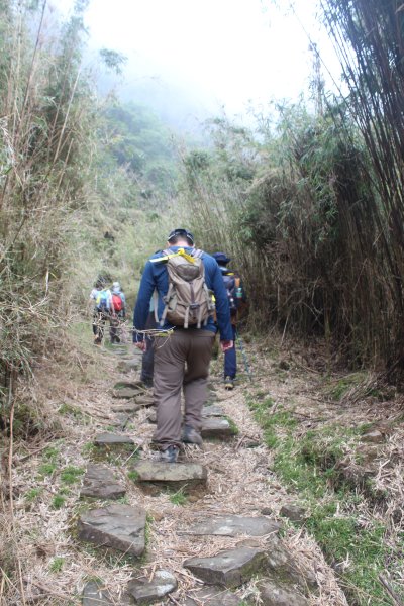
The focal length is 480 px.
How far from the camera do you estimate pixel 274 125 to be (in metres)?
5.48

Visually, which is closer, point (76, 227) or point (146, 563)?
point (146, 563)

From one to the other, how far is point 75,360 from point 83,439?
0.76 m

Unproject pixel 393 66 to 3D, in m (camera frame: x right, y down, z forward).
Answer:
(1.13, -1.40, 2.86)

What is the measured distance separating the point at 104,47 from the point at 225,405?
4210 millimetres

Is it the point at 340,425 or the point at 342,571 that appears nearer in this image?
the point at 342,571

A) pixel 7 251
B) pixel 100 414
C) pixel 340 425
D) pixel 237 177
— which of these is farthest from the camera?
pixel 237 177

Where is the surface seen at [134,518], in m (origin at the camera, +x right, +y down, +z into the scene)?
(-0.32, 1.02, 2.29)

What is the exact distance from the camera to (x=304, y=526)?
243 cm

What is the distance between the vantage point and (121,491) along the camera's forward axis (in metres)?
2.55

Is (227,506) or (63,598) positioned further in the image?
(227,506)

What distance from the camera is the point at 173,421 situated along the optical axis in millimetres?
3146

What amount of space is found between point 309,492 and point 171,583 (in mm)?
1027

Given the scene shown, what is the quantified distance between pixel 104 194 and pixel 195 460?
4256 mm

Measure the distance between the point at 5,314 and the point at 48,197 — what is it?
4.45ft

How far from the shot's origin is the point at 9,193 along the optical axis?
8.42ft

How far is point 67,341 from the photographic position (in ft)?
11.4

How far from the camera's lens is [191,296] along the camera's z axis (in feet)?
10.2

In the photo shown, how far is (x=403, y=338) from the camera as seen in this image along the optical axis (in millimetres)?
3250

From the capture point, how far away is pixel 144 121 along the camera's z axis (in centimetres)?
2492

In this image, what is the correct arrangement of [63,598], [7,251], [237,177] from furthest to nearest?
[237,177] > [7,251] > [63,598]

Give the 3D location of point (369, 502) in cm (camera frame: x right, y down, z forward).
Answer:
(83, 99, 239)

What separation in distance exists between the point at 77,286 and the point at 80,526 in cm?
208
